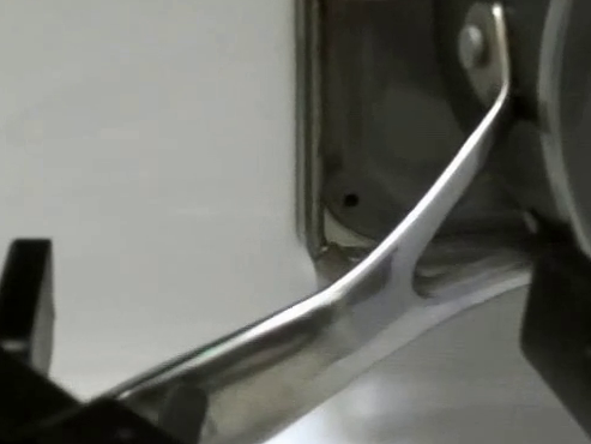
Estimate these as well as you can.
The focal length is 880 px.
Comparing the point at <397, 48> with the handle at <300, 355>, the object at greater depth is the point at <397, 48>.
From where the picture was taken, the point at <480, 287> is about 21 centimeters away.
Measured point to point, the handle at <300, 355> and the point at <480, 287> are 5 centimeters apart.
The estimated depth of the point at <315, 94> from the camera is 31 centimeters.
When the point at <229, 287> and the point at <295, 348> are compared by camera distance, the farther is the point at <229, 287>.
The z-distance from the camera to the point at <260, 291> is 33 centimeters.
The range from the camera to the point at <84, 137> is 30 centimeters.
